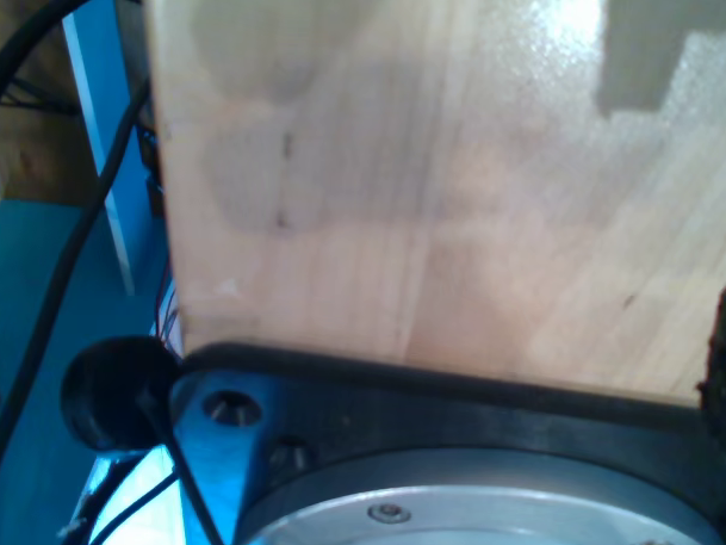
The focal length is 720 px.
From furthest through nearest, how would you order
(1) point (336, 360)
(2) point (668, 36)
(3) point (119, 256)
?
(3) point (119, 256), (1) point (336, 360), (2) point (668, 36)

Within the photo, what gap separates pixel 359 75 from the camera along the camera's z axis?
92 mm

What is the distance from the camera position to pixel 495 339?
0.123 m

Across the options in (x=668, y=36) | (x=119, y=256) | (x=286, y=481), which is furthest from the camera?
(x=119, y=256)

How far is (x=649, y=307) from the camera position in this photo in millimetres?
115

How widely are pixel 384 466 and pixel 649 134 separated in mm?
79

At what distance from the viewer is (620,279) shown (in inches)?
4.39

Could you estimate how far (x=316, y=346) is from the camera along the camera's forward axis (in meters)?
0.128

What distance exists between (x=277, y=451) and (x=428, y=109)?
0.078 metres

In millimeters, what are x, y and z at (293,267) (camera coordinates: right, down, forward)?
(-11, -1, 115)

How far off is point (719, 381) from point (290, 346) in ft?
0.247

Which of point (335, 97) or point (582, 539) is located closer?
point (335, 97)

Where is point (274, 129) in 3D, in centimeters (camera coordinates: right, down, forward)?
(-1.2, -1.9, 9.8)

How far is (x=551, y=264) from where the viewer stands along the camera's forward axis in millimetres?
110

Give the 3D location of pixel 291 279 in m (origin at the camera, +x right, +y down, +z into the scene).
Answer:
(-0.012, 0.001, 0.117)

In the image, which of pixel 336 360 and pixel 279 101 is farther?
pixel 336 360

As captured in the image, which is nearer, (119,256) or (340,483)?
(340,483)

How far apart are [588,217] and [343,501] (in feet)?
0.245

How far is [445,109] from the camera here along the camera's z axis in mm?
94

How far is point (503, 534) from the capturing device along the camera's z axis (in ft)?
0.469

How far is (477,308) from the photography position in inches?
4.65

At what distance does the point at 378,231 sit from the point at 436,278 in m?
0.013

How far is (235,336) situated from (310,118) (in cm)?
4.8
